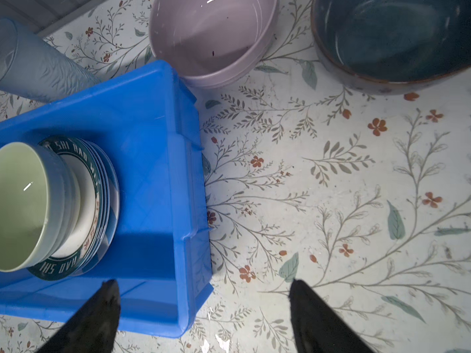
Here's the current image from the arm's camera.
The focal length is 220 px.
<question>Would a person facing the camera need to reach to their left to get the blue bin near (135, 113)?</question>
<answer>no</answer>
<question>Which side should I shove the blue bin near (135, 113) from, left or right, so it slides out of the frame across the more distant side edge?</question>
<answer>left</answer>
